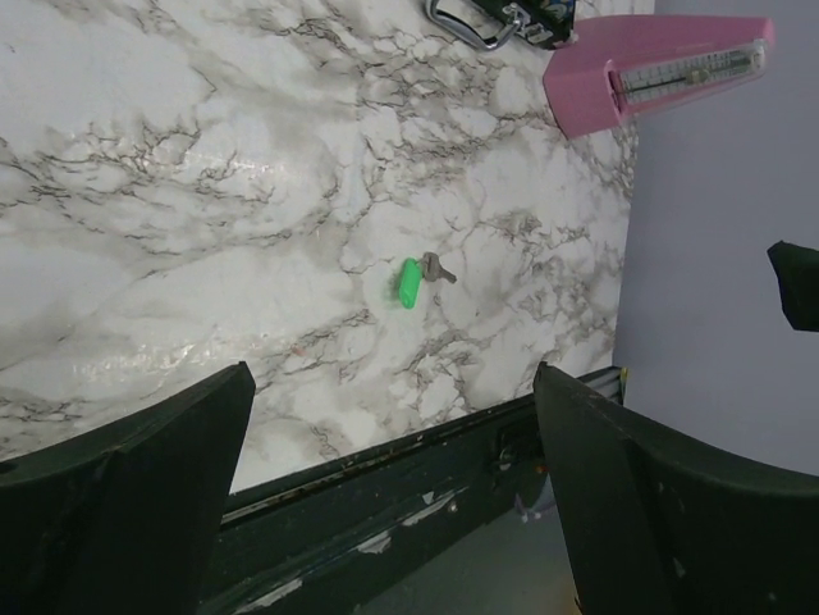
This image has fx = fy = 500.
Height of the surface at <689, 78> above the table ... 137 mm
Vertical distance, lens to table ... 287 mm
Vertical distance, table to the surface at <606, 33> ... 50 mm
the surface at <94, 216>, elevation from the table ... 0 mm
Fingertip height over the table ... 187 mm
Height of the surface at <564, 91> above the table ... 21 mm
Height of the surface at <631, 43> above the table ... 82 mm
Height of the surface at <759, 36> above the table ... 193 mm
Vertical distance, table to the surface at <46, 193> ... 0 mm
